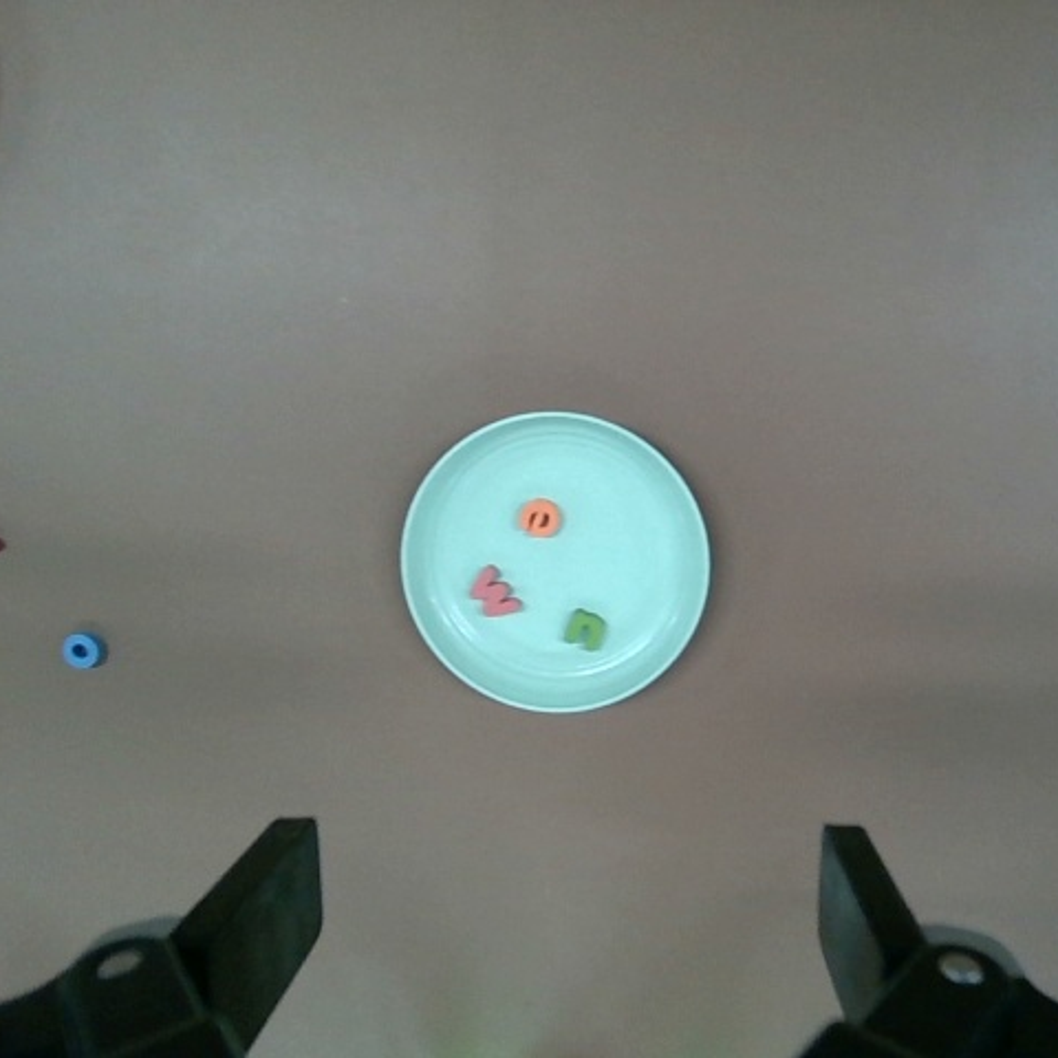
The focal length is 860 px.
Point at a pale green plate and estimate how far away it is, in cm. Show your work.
Location: (452, 616)
Edge pixels: (400, 563), (710, 563)
Span in the image = 710 - 400 = 310 px
Real span: about 20.0 cm
Depth = focal length * real span / span in the image = 860 * 20.0 / 310 = 55.5 cm
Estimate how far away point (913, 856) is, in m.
0.600
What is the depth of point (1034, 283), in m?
0.525
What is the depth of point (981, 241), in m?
0.522
